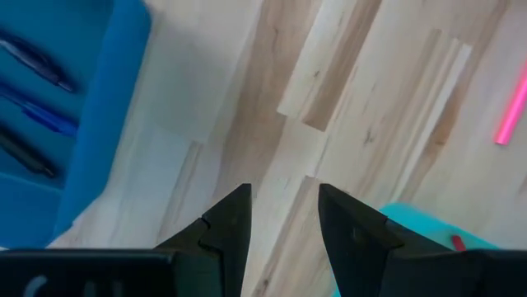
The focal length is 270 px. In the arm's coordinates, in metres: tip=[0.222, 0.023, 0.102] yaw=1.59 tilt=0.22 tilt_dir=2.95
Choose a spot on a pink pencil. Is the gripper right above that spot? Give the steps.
Pink pencil: pixel (513, 116)
Where the gripper would land: (271, 155)
Error right in the image ≈ 0.215 m
Error up in the image ≈ 0.032 m
Image right, in the arm's axes = (cos(yaw), sin(yaw)) = (cos(1.59), sin(1.59)) = (-0.019, 1.000)
Image up, in the arm's axes = (-sin(yaw), cos(yaw)) = (-1.000, -0.019)
Move = error right * image right + error up * image up = 0.215 * (-0.019, 1.000) + 0.032 * (-1.000, -0.019) = (-0.036, 0.214) m
Target = tip + move = (0.222, 0.023) + (-0.036, 0.214) = (0.186, 0.237) m
Distance to move = sqrt((-0.036)^2 + 0.214^2) = 0.217 m
Lined up (within 0.02 m)? 0.217 >= 0.02, so no
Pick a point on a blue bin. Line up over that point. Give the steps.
Blue bin: pixel (90, 33)
Where the gripper would land: (271, 155)
Error right in the image ≈ -0.141 m
Error up in the image ≈ 0.096 m
Image right, in the arm's axes = (cos(yaw), sin(yaw)) = (cos(1.59), sin(1.59)) = (-0.019, 1.000)
Image up, in the arm's axes = (-sin(yaw), cos(yaw)) = (-1.000, -0.019)
Move = error right * image right + error up * image up = -0.141 * (-0.019, 1.000) + 0.096 * (-1.000, -0.019) = (-0.093, -0.143) m
Target = tip + move = (0.222, 0.023) + (-0.093, -0.143) = (0.129, -0.120) m
Distance to move = sqrt((-0.093)^2 + (-0.143)^2) = 0.171 m
Already lined up (within 0.02 m)? 0.171 >= 0.02, so no
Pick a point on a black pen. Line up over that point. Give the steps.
Black pen: pixel (15, 148)
Where the gripper would land: (271, 155)
Error right in the image ≈ -0.202 m
Error up in the image ≈ 0.008 m
Image right, in the arm's axes = (cos(yaw), sin(yaw)) = (cos(1.59), sin(1.59)) = (-0.019, 1.000)
Image up, in the arm's axes = (-sin(yaw), cos(yaw)) = (-1.000, -0.019)
Move = error right * image right + error up * image up = -0.202 * (-0.019, 1.000) + 0.008 * (-1.000, -0.019) = (-0.004, -0.202) m
Target = tip + move = (0.222, 0.023) + (-0.004, -0.202) = (0.218, -0.179) m
Distance to move = sqrt((-0.004)^2 + (-0.202)^2) = 0.202 m
Already lined up (within 0.02 m)? 0.202 >= 0.02, so no
